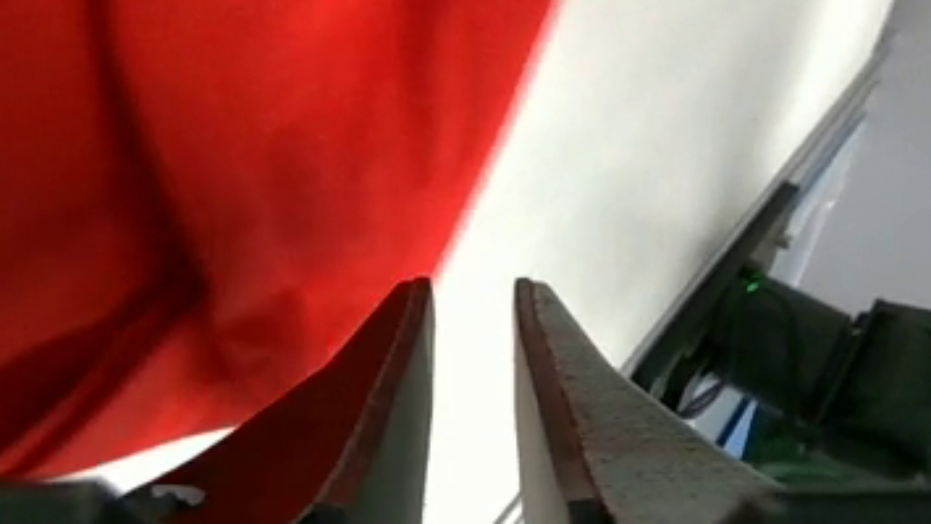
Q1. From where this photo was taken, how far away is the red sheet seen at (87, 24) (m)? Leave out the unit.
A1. 0.116

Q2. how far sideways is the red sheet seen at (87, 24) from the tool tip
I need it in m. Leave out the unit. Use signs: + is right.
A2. -0.038

